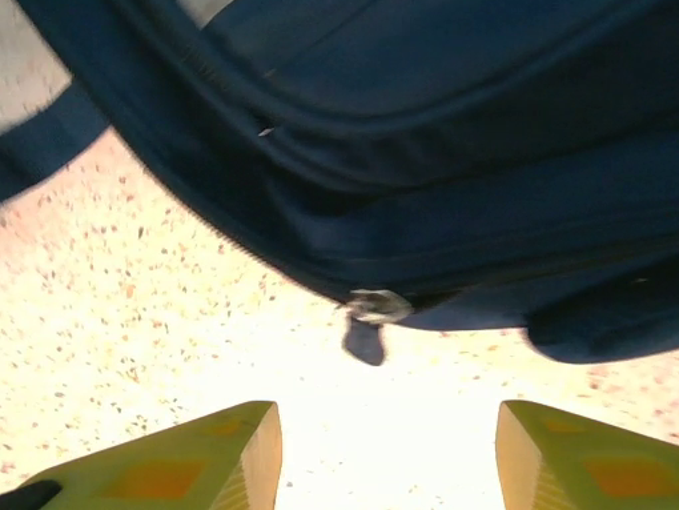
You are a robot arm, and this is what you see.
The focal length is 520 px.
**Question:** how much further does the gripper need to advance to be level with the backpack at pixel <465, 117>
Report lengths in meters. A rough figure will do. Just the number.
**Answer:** 0.05

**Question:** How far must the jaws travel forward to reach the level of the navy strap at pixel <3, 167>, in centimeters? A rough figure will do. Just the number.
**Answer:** 13

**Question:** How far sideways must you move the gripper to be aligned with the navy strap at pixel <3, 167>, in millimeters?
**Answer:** 151 to the left

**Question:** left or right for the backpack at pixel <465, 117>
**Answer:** right

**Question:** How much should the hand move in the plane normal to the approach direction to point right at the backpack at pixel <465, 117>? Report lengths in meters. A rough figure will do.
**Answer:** 0.02 to the right, then 0.04 up

